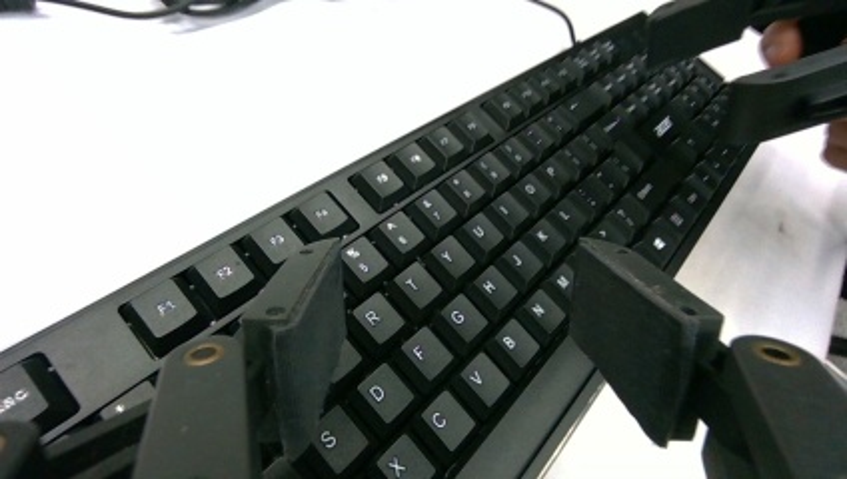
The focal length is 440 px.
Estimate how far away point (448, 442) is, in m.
0.131
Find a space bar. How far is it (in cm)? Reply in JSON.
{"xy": [504, 454], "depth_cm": 13.5}
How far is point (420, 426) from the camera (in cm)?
13.0
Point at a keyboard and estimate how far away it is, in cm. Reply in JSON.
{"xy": [578, 154], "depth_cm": 21.5}
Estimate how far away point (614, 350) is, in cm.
8.7
